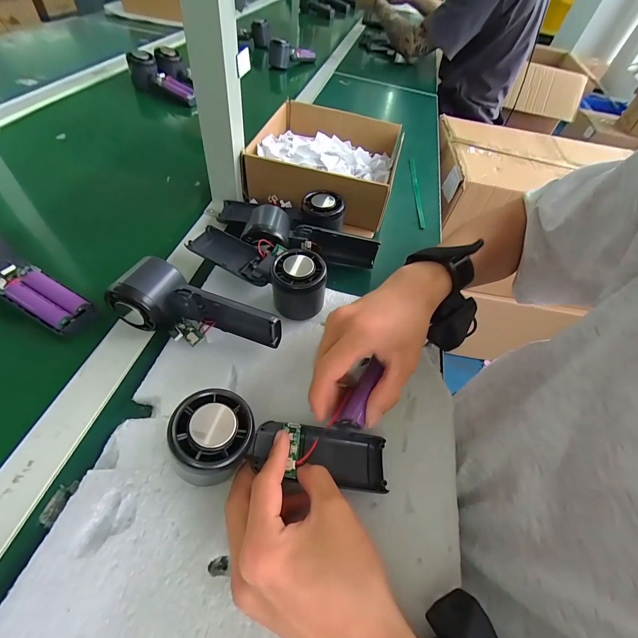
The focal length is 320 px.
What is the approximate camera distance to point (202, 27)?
31.3 centimetres

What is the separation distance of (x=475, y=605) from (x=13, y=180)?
83.9 cm

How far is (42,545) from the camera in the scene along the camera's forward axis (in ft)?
0.685

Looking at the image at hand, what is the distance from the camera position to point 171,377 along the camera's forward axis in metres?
0.284

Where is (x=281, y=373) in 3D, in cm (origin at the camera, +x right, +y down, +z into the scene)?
(-3.6, 5.2, 30.2)

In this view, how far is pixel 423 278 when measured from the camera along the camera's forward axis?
0.899ft

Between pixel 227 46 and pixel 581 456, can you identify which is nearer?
pixel 581 456

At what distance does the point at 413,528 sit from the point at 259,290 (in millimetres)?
255

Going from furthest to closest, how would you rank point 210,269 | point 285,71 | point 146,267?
point 285,71, point 210,269, point 146,267

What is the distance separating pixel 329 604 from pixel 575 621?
0.444ft

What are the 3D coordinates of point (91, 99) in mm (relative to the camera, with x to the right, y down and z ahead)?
(-492, -474, 685)

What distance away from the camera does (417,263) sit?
0.965ft

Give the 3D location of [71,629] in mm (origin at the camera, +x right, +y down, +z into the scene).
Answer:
(-144, 181, 185)

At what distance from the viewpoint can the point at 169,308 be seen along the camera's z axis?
0.300m

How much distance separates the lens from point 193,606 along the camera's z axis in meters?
0.198

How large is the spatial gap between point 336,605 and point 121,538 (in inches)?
6.02

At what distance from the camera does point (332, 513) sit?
0.188m

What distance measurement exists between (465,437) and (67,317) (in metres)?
0.399

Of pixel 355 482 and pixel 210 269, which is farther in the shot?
pixel 210 269

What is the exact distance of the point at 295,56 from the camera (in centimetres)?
87.1

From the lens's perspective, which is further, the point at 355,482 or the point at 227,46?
the point at 227,46

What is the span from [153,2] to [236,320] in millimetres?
1247

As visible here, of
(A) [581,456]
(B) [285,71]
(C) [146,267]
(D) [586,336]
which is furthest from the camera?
(B) [285,71]
